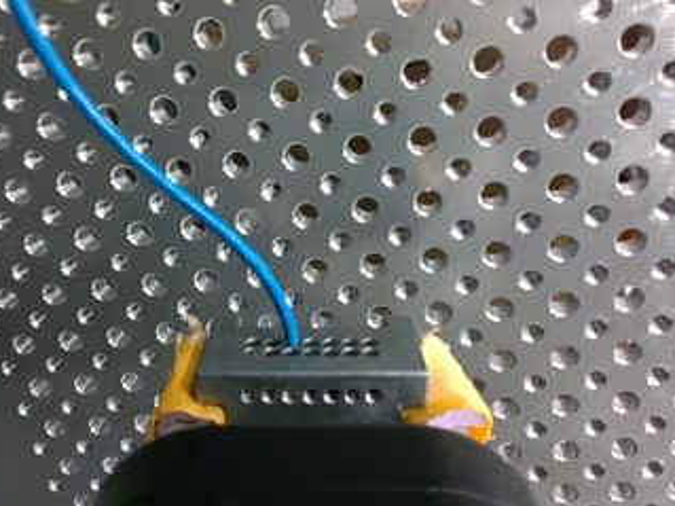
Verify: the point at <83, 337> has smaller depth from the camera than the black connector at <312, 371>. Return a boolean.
False

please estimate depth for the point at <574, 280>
21.3 centimetres

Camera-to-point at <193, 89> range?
20.0 centimetres

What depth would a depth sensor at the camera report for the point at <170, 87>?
20.1 centimetres

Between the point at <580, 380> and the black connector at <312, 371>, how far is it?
14.7 centimetres

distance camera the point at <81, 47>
19.9 centimetres

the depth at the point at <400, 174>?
20.9 centimetres

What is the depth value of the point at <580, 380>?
22.7 centimetres

